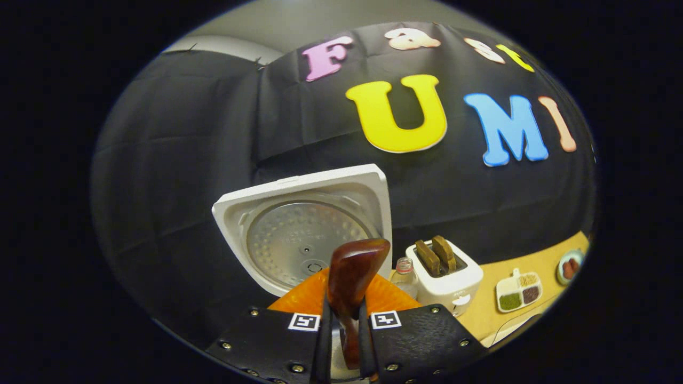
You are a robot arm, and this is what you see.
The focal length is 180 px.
Of the two, the spot at <372, 184> and the wooden spoon seen at <352, 277>, the farther is the spot at <372, 184>.
The estimated distance from the toaster seen at <445, 277> to the wooden spoon seen at <352, 277> is 10.3 inches.
The toaster seen at <445, 277> is at a depth of 9.0 inches.
The rice cooker seen at <320, 234> has a depth from the camera of 8.3 inches.
Of the spot at <375, 92> and the spot at <282, 301>, the more remote from the camera is the spot at <375, 92>.
Seen from the camera, the spot at <265, 100> lies at a depth of 25.5 inches.
